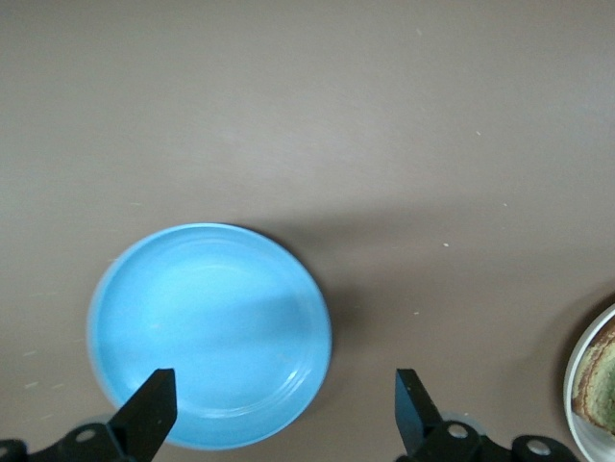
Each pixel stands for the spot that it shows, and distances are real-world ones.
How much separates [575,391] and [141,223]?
403 millimetres

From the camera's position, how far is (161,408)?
0.445 feet

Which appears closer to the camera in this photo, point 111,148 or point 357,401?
point 111,148

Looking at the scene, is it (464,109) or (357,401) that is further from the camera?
(357,401)

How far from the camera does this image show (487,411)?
1.147ft

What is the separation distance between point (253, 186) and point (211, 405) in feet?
0.655

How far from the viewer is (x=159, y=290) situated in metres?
0.317

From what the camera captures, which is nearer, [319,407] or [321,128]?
[321,128]

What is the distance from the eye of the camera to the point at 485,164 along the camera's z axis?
1.040 feet

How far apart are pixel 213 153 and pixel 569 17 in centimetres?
31.2

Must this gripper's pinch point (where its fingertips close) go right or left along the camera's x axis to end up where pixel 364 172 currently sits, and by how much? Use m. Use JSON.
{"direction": "right", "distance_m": 0.056}

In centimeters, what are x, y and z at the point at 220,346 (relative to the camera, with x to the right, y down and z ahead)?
(-7.9, 9.8, 32.7)

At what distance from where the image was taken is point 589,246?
0.328 metres

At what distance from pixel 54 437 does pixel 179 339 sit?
0.160 meters

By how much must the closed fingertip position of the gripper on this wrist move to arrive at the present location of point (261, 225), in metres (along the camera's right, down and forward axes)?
(-0.032, -0.070, 0.156)

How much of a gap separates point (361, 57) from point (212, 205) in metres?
0.174

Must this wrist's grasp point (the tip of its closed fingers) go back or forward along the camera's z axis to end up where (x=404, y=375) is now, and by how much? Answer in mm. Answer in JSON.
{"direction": "back", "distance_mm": 24}

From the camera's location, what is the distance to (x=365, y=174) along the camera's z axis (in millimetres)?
316

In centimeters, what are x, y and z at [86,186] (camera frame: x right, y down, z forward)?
(-18.9, -4.1, 31.3)

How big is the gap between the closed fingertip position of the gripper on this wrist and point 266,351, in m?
0.170

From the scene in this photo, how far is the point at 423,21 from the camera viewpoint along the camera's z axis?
300 mm

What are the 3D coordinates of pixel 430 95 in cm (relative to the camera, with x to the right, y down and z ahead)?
(9.9, -11.6, 30.8)

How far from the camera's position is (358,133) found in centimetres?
31.1

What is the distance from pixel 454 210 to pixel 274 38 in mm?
207

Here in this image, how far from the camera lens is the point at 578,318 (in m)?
0.338
